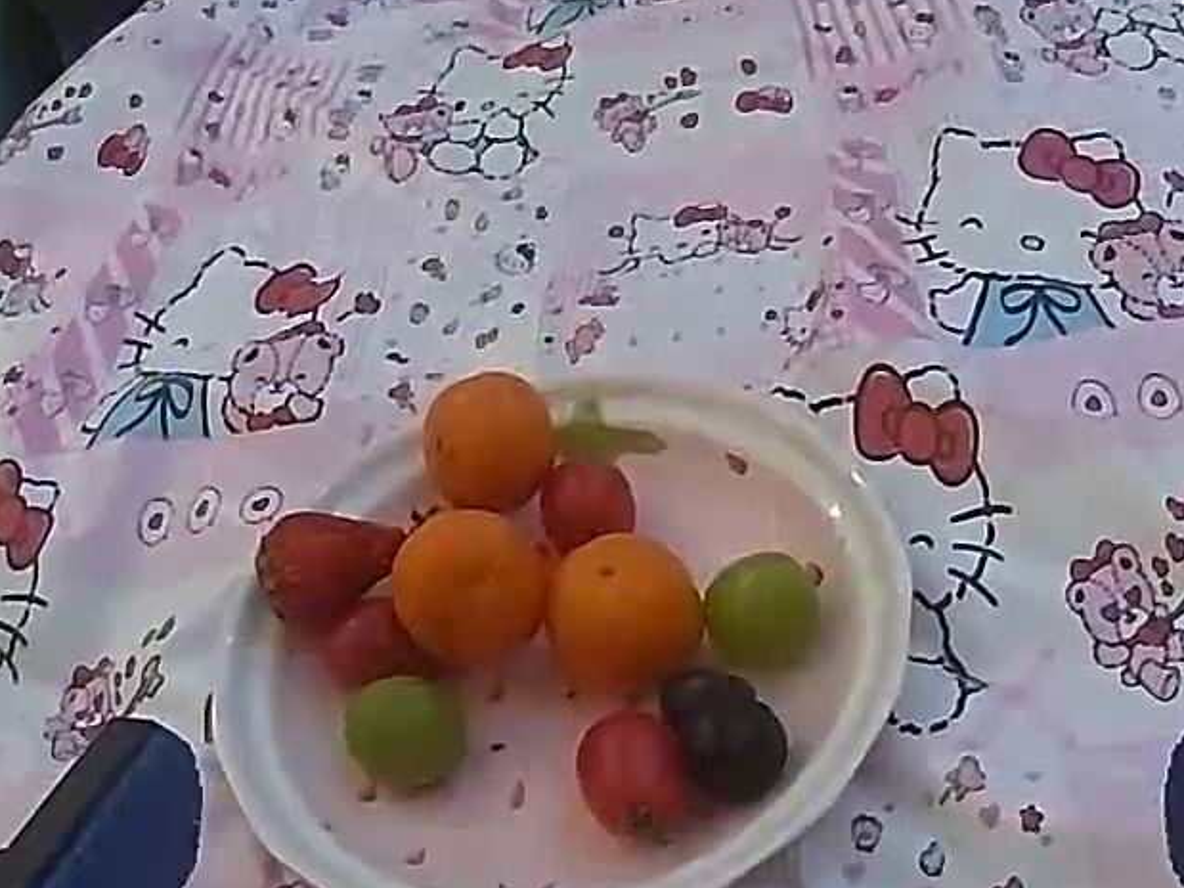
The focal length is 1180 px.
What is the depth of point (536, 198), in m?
0.52
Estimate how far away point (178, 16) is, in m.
0.61
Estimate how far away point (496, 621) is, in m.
0.31
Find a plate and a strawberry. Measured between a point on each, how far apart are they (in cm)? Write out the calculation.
Plate: pixel (500, 858), depth ≈ 28.8 cm
Strawberry: pixel (320, 565), depth ≈ 32.9 cm
Difference across the image ≈ 9.1 cm
Depth difference = 32.9 − 28.8 = 4.1 cm
Total distance = √(difference across the image² + depth difference²) = √(9.1² + 4.1²) = 10.0 cm
